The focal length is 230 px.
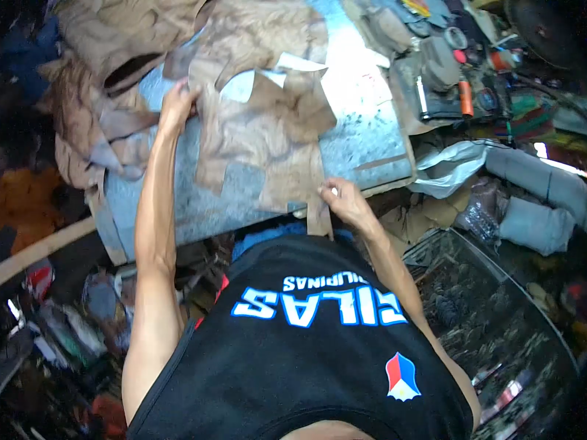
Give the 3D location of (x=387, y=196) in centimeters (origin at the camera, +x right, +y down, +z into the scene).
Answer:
(63.1, -15.2, 141.2)

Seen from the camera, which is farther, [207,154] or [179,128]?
[207,154]

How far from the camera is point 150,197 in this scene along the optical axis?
310 millimetres

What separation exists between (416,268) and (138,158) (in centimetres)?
185.5

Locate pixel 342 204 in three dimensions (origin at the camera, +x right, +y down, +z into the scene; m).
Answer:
(0.089, -0.028, 0.405)

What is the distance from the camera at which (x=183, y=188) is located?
1.530 feet

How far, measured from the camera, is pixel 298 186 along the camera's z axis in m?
0.473

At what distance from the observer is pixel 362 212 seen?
15.46 inches

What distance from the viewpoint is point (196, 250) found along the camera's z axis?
1263 millimetres

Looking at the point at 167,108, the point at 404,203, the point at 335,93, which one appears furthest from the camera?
the point at 404,203

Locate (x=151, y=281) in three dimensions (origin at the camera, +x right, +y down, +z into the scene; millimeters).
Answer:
(-194, 86, 259)

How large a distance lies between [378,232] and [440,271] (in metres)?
1.516

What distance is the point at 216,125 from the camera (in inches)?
17.08

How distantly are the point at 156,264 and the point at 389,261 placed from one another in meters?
0.393

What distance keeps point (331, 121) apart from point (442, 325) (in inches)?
53.63

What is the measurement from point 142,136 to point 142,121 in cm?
3.9

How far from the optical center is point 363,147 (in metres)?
0.463

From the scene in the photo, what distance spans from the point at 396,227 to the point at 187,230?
1.383m

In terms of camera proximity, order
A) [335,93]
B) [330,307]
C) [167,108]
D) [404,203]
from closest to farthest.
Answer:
[330,307] → [167,108] → [335,93] → [404,203]

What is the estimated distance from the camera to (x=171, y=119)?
32.6 centimetres

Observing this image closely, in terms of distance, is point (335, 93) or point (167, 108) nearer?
point (167, 108)

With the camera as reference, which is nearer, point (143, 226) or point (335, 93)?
point (143, 226)

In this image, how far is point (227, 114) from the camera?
430mm
